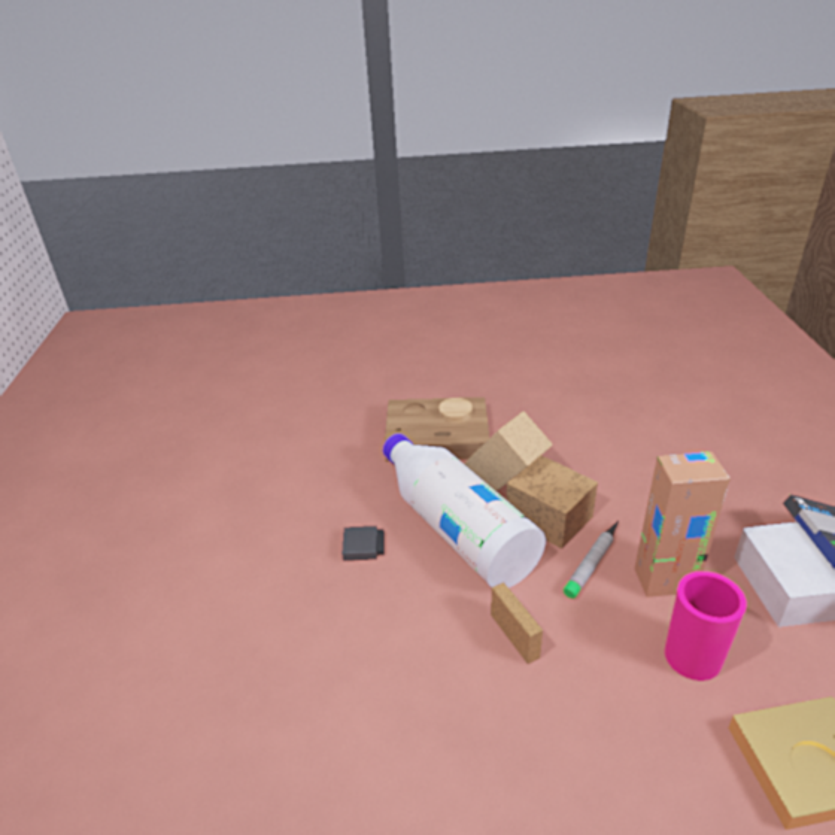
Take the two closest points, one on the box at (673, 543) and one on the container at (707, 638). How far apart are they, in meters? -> 0.037
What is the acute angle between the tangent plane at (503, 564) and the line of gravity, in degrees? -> 0
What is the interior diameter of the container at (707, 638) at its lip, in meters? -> 0.039
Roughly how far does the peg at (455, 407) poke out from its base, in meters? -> 0.009
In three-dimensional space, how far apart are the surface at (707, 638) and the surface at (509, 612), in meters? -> 0.144
